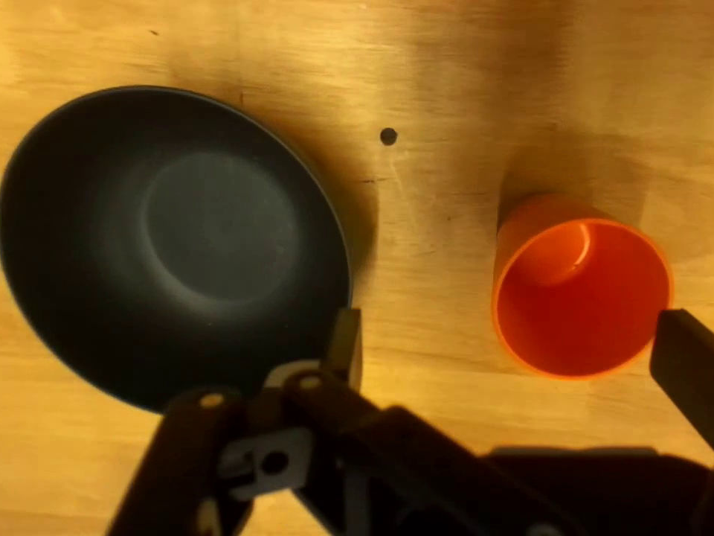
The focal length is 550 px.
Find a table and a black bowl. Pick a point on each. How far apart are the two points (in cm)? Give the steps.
Table: pixel (422, 298), depth ~ 33.9 cm
Black bowl: pixel (213, 224), depth ~ 32.4 cm
Gap across the image ~ 13.2 cm
Depth gap = 33.9 - 32.4 = 1.5 cm
Total distance = sqrt(gap across the image**2 + depth gap**2) = sqrt(13.2**2 + 1.5**2) = 13.3 cm
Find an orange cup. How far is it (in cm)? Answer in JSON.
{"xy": [581, 298], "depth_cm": 29.0}
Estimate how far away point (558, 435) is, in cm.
37.2
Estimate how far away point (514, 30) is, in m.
0.278
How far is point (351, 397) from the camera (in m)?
0.110
